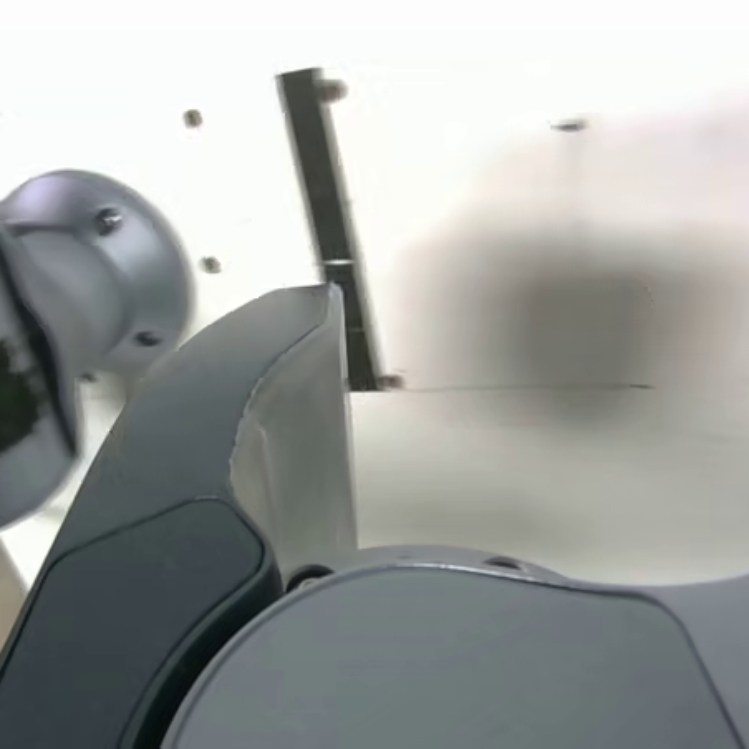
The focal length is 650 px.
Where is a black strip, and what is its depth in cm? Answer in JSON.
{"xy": [310, 128], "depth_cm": 26.4}
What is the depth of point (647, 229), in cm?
25.2
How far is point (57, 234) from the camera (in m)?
0.287
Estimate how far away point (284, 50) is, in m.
0.252
